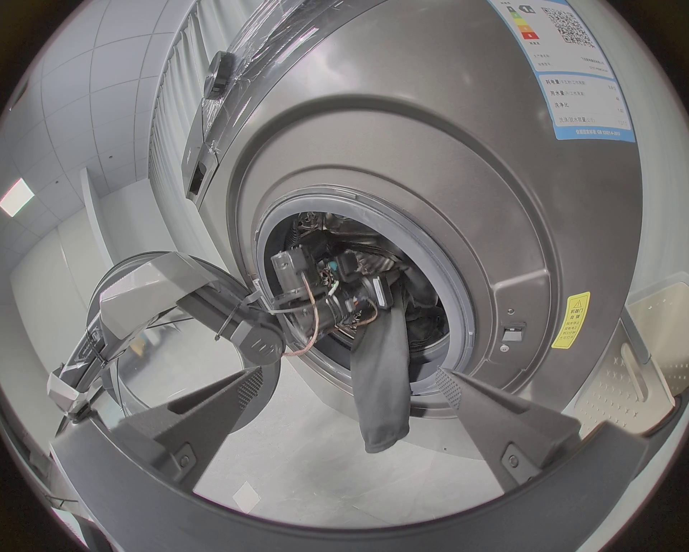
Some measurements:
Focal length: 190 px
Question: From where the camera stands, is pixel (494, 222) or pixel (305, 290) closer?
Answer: Pixel (494, 222)

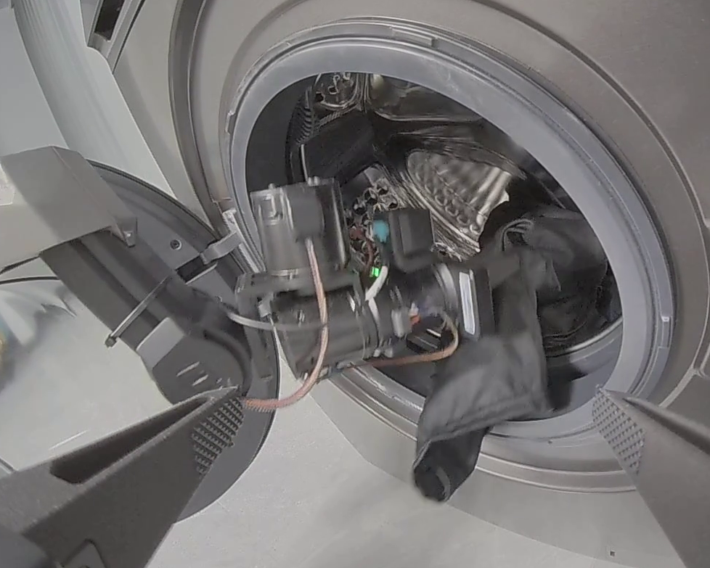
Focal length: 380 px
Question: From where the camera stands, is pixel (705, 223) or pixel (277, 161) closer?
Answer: Pixel (705, 223)

